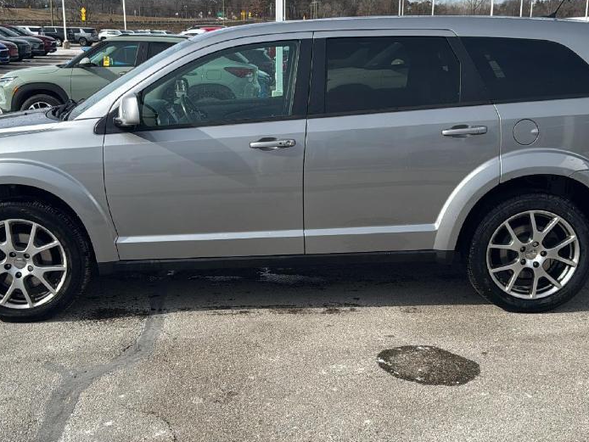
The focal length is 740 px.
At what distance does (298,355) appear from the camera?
13.8 feet

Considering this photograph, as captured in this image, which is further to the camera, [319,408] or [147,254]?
[147,254]

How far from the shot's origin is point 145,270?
4.74 meters

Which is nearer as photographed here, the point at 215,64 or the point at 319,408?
the point at 319,408

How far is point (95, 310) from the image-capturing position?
4.93 metres

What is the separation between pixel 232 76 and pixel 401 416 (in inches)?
93.2

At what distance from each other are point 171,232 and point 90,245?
536 mm

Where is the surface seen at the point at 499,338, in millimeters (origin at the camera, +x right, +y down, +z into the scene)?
(1231, 709, 4461)

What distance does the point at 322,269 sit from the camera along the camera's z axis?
19.1 ft

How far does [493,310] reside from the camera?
4.94m

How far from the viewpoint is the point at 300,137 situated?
452cm

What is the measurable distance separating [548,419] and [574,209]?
170 centimetres

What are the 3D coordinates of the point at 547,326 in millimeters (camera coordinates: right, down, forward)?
(1588, 659, 4655)

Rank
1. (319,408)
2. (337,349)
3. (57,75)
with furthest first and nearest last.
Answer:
(57,75)
(337,349)
(319,408)

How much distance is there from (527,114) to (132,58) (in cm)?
913

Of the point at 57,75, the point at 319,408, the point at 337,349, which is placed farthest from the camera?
the point at 57,75

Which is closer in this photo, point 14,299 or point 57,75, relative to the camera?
point 14,299

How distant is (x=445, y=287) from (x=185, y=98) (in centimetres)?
230

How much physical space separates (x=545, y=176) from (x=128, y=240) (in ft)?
8.90

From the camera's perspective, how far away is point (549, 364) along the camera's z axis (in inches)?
161

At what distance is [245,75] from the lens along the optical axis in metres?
4.74

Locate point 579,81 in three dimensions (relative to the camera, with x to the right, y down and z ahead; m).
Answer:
(1.82, -0.89, 4.73)

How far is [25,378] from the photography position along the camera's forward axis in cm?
394
